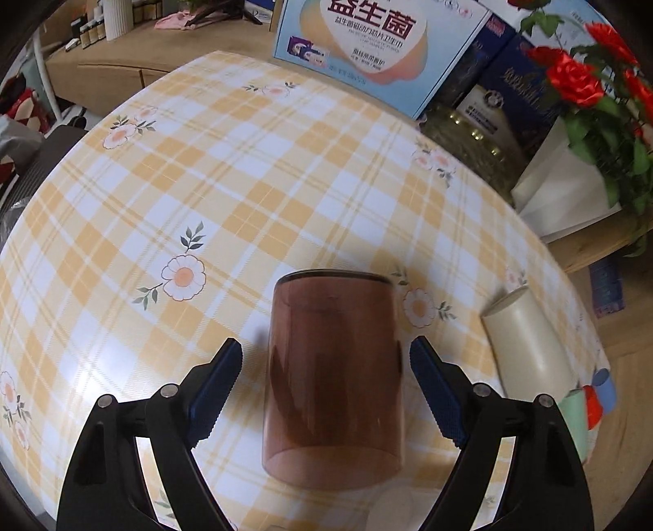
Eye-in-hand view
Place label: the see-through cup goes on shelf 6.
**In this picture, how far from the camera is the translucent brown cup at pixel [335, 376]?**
It's about 3.3 in away.

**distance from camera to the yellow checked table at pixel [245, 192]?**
Roughly 6.8 in from the viewpoint.

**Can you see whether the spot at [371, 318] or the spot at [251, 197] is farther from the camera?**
The spot at [251, 197], I'd say.

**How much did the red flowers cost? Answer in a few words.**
Can't tell from the photo.

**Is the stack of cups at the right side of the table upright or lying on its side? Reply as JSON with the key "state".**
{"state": "lying on its side"}

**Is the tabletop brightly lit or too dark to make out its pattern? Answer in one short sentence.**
The tabletop is brightly lit, and its pattern is easy to make out.

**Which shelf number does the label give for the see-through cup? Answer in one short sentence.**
The label says it goes on shelf 6.

